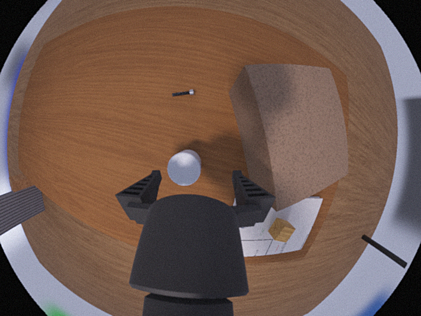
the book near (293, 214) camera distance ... 21.9 centimetres.
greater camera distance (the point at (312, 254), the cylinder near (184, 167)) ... The point at (312, 254).
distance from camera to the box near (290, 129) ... 12.2 centimetres.
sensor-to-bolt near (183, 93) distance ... 18.8 centimetres.
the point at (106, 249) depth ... 93.7 centimetres.
